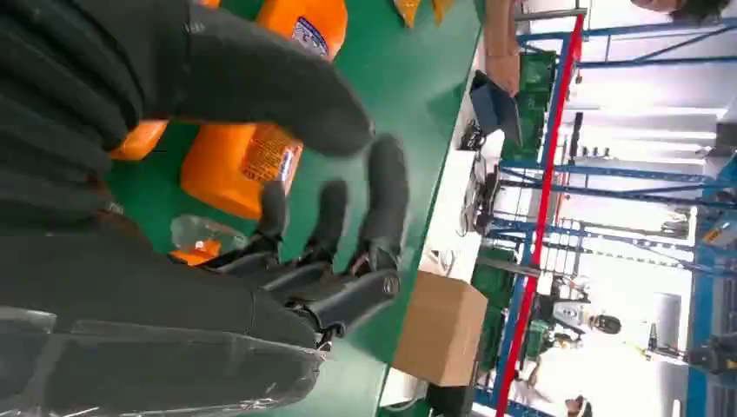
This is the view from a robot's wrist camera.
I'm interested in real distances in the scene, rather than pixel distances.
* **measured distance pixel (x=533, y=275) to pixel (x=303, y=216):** 223.2 cm.
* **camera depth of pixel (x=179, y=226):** 31.5 cm.
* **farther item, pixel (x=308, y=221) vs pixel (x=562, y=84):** Pixel (x=562, y=84).
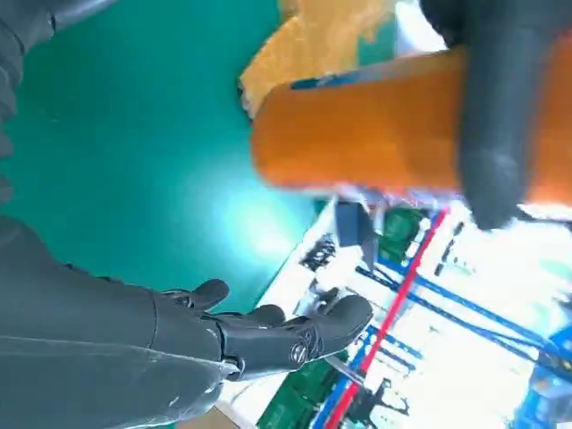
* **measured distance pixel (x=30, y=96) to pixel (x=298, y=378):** 248.7 cm.
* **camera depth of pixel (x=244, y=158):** 52.5 cm.
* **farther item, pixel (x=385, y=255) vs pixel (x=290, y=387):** Pixel (x=385, y=255).
